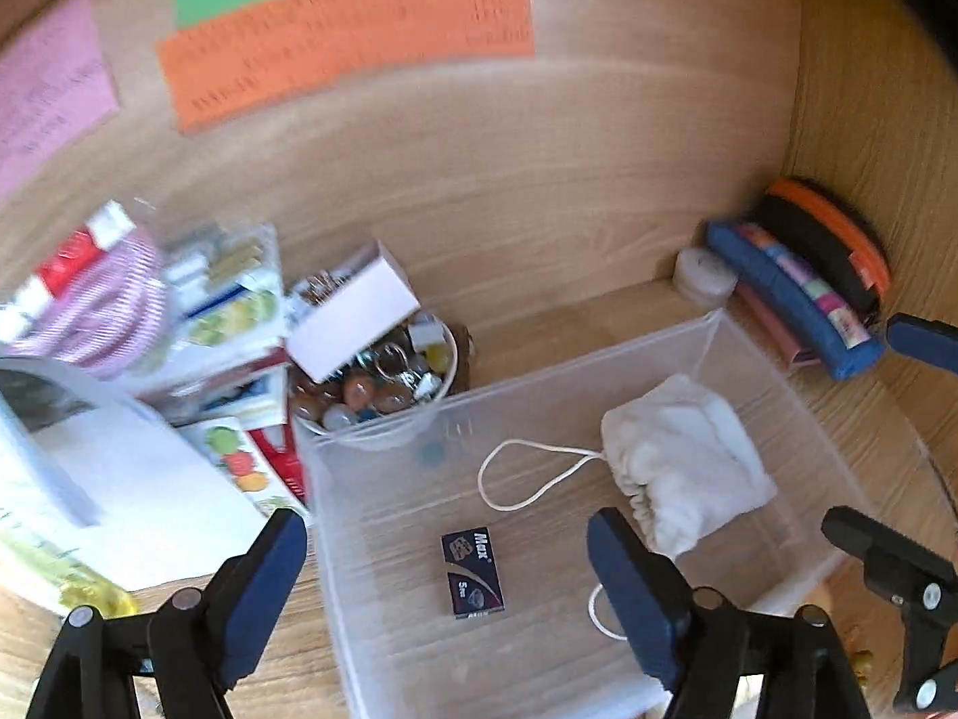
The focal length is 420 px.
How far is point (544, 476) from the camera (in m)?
0.239
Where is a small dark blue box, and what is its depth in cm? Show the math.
Pixel: (473, 573)
Endpoints: (447, 577), (496, 567)
Apparent size = sqrt((496 - 447)^2 + (577 - 567)^2) = 50 px
True size ≈ 2.6 cm
Distance = focal length * true size / apparent size = 420 * 2.6 / 50 = 21.8 cm
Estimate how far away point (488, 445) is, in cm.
23.0
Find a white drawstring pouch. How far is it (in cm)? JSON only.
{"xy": [692, 460], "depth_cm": 17.5}
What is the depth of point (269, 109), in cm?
15.7
